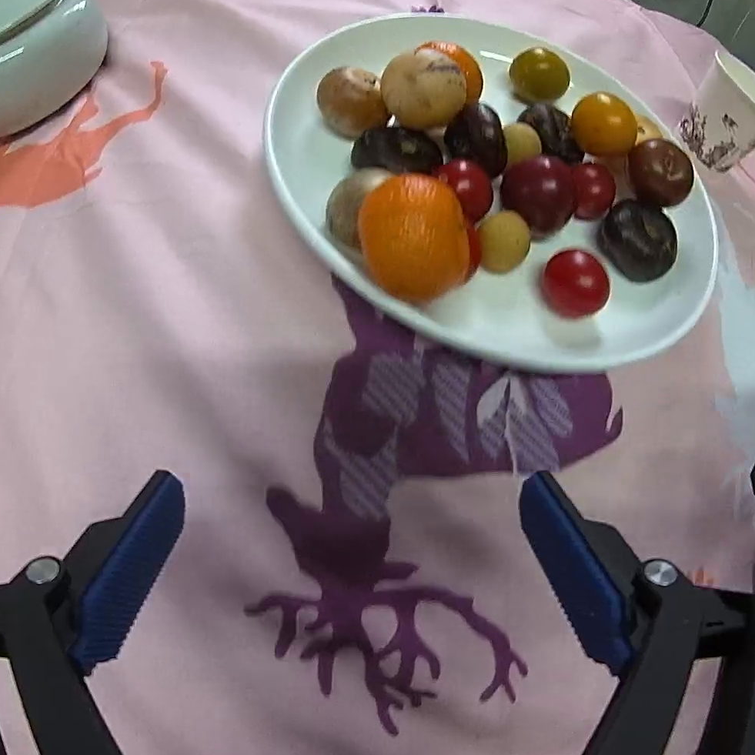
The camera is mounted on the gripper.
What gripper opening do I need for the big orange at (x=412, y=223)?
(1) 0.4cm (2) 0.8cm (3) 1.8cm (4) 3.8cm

4

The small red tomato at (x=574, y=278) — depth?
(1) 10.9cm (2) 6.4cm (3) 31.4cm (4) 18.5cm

4

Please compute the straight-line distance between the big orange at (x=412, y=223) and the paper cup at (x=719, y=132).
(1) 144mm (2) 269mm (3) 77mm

2

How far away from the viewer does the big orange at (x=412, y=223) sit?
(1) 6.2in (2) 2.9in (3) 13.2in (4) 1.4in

1

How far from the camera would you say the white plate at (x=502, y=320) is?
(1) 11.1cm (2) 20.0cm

2

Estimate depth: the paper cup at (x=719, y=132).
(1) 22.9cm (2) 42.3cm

1

